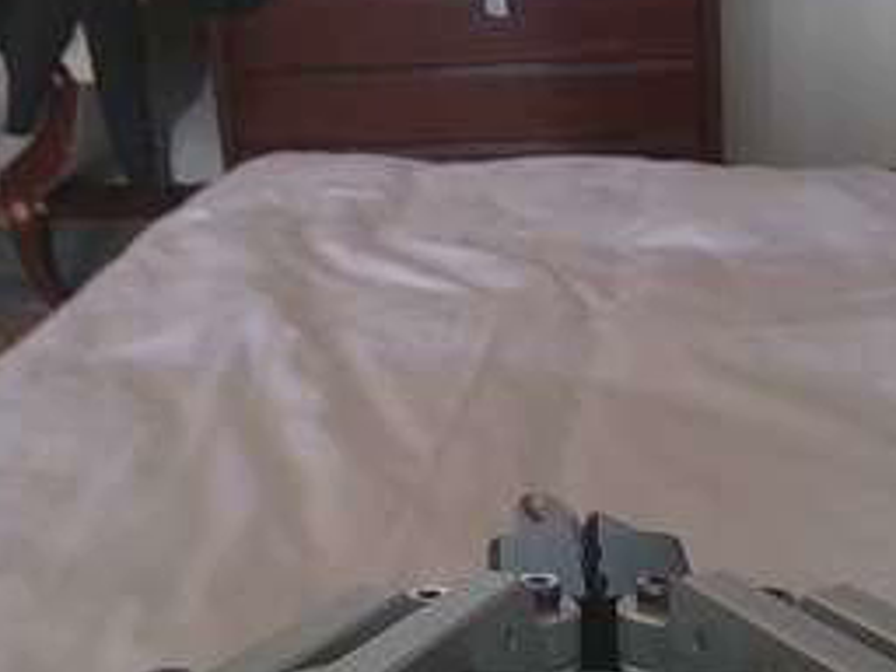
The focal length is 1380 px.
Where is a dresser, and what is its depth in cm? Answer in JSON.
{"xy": [372, 47], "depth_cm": 310.8}
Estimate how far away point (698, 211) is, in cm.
140.0
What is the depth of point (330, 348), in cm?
110.6
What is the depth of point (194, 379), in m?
1.055
